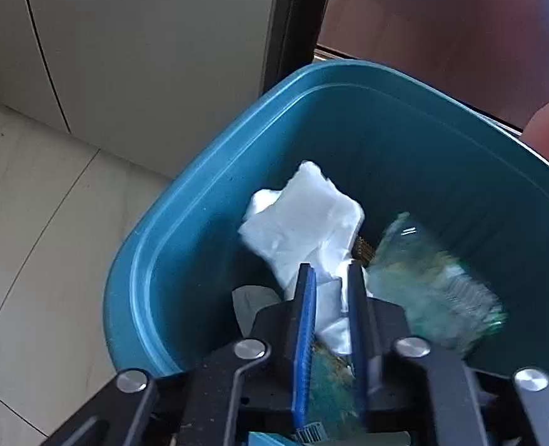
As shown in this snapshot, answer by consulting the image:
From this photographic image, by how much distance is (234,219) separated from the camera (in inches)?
7.66

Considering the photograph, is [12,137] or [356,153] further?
[12,137]

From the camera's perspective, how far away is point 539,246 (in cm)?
18.4

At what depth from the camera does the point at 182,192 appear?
5.58 inches

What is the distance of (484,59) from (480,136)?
1.216 ft

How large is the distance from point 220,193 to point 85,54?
2.056 feet

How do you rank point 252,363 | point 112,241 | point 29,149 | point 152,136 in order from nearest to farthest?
point 252,363 < point 152,136 < point 112,241 < point 29,149

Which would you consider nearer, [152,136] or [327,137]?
[327,137]

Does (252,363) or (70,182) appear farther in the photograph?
(70,182)

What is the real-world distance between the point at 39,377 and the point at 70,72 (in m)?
0.64

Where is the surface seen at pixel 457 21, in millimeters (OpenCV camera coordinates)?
(240, -267, 421)

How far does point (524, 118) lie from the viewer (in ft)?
1.64

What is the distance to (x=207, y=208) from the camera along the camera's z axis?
16.2 centimetres

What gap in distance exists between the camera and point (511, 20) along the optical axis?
381 millimetres

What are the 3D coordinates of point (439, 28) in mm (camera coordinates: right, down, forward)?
(221, -264, 442)

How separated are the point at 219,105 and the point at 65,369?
62.7 centimetres

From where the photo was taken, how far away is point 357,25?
492 mm

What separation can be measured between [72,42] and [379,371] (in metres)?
0.75

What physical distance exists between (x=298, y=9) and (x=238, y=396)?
1.797 feet

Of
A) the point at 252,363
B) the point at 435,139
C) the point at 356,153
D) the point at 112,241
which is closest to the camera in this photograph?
the point at 252,363

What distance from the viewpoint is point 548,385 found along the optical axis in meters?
0.06

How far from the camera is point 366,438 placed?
203 millimetres

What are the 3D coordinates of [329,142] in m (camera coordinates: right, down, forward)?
(0.032, -0.047, 0.219)
